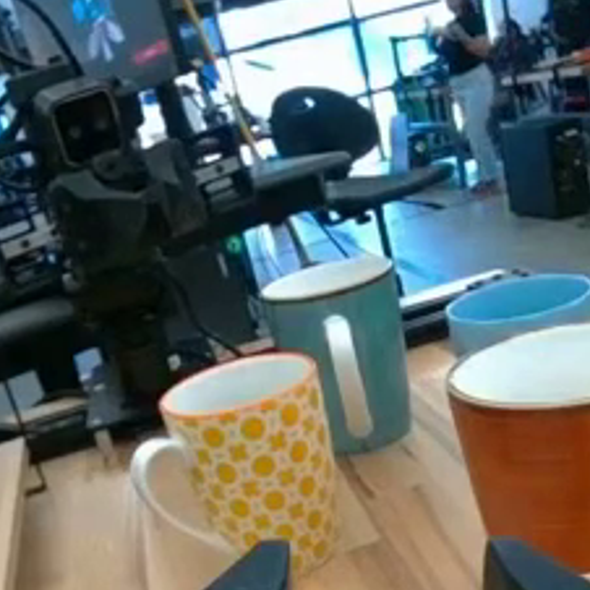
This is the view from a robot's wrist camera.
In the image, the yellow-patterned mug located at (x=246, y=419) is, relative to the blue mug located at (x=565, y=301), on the left.
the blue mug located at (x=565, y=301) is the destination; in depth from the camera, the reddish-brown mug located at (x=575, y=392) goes farther
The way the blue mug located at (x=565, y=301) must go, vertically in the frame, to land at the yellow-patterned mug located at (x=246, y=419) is down.
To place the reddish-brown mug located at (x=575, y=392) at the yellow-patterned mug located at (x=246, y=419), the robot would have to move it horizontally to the left in the image.
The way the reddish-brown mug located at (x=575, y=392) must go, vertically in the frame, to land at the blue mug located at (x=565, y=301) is up.
